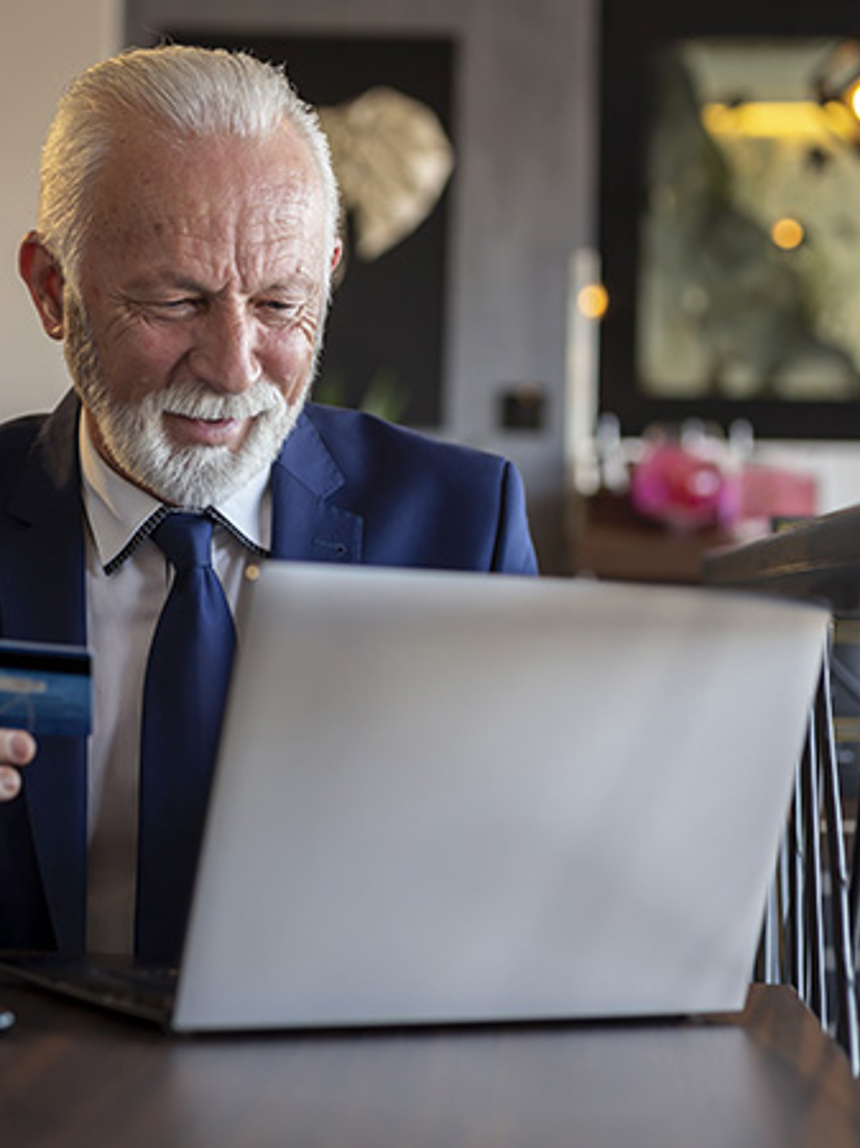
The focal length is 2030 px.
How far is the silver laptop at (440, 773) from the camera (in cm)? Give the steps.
Endpoints: (93, 968), (741, 1009)
Real size ≈ 28.1 cm
Apparent size = √((741 - 93)² + (1009 - 968)²) = 649 px
Depth = focal length · real size / apparent size = 2030 · 28.1 / 649 = 87.9 cm
